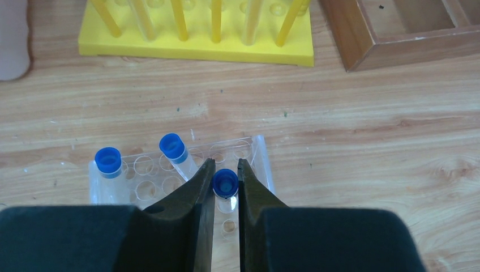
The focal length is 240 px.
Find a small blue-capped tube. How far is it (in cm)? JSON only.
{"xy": [172, 147], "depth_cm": 13.9}
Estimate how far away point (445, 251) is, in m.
0.213
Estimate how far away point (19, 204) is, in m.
0.197
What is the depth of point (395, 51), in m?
0.231
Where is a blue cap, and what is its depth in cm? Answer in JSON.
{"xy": [225, 178], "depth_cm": 12.0}
